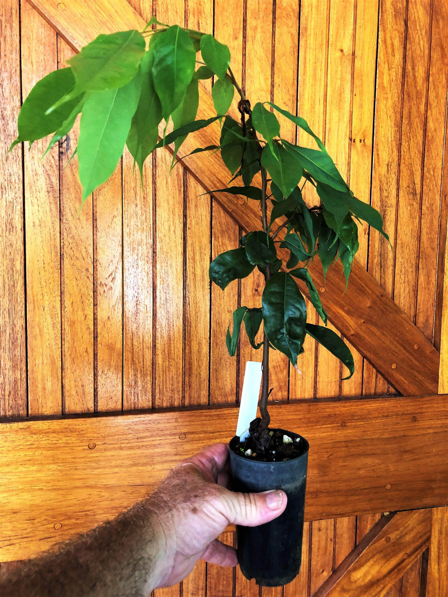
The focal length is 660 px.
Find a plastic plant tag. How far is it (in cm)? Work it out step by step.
Pixel: (249, 398)
Edges: (242, 440), (254, 361)
Size in the image = sqrt((254 - 242)^2 + (440 - 361)^2) = 80 px
Real size ≈ 8.5 cm
Depth = focal length * real size / size in the image = 660 * 8.5 / 80 = 70.1 cm
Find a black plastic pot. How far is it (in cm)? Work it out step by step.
Pixel: (279, 533)
Edges: (272, 586), (279, 429)
Size in the image = sqrt((279 - 272)^2 + (586 - 429)^2) = 157 px
Real size ≈ 16.4 cm
Depth = focal length * real size / size in the image = 660 * 16.4 / 157 = 68.9 cm
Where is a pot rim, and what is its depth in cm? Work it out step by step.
Pixel: (274, 462)
Edges: (233, 455), (309, 447)
Size in the image = sqrt((309 - 233)^2 + (455 - 447)^2) = 76 px
Real size ≈ 7.6 cm
Depth = focal length * real size / size in the image = 660 * 7.6 / 76 = 66.0 cm
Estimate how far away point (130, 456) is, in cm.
93.2
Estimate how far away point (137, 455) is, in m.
0.934
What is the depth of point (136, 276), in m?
0.934
